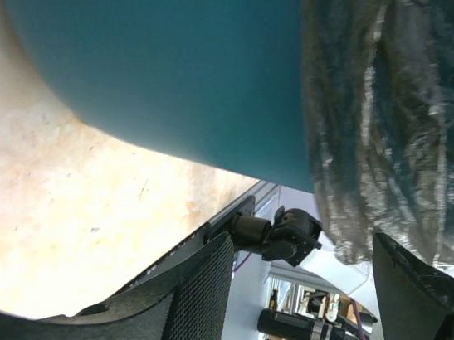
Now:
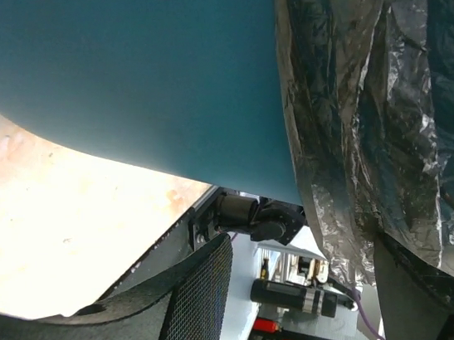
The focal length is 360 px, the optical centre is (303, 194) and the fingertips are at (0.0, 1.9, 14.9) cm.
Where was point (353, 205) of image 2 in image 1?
[359, 184]
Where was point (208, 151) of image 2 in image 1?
[232, 141]
